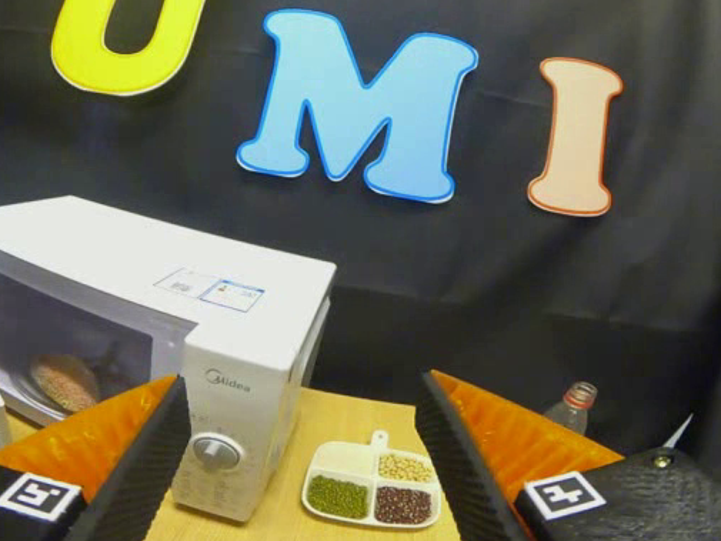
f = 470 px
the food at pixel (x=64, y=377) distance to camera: 42 cm.
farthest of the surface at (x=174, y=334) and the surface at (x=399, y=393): The surface at (x=399, y=393).
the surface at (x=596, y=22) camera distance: 62 cm.
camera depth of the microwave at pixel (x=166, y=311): 32 cm.
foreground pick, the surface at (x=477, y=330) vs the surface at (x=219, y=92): The surface at (x=219, y=92).
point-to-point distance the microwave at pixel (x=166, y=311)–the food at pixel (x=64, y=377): 22 cm.
